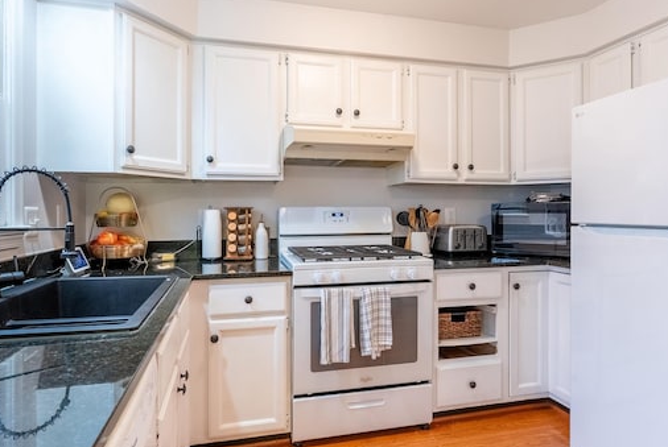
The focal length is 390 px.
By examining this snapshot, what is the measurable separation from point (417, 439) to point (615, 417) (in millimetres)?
894

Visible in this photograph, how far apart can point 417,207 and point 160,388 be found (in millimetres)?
2073

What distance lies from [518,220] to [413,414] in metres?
1.39

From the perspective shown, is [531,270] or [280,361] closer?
[280,361]

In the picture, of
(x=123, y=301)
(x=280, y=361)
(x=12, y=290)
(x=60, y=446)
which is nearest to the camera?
(x=60, y=446)

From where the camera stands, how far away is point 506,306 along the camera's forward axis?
7.38 feet

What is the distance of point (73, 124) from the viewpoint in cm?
177

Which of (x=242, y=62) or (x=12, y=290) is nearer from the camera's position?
(x=12, y=290)

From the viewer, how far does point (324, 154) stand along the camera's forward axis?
2.23 metres

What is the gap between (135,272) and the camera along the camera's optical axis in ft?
5.97

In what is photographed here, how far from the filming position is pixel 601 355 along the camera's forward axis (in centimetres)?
170

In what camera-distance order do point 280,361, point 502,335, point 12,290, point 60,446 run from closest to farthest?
point 60,446 → point 12,290 → point 280,361 → point 502,335

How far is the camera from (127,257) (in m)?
1.94

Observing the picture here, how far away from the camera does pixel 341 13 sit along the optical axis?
2.31 m

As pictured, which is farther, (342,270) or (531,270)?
(531,270)

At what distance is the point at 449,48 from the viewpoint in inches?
97.6

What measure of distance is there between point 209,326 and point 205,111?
3.83 ft

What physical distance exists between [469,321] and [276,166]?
143 cm

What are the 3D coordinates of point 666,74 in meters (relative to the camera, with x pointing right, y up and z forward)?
(1.70, 0.76, 2.03)

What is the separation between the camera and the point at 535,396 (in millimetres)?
2314

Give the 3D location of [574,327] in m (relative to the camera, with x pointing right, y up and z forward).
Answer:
(1.14, -0.50, 1.85)

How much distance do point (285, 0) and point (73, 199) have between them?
1.60 m

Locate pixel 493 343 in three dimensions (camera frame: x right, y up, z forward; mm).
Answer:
(936, -710, 2279)
